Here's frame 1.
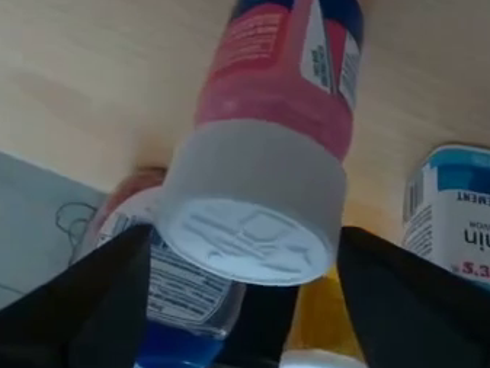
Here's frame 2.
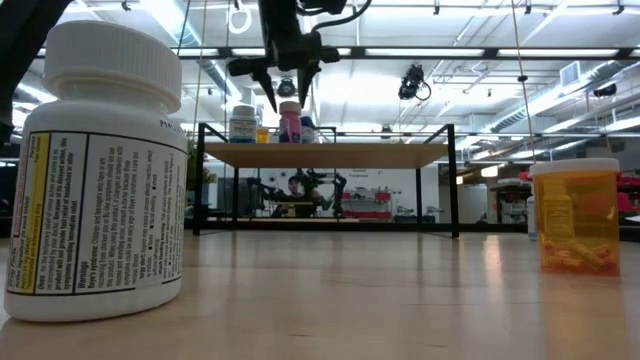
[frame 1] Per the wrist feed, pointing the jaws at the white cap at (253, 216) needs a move up.
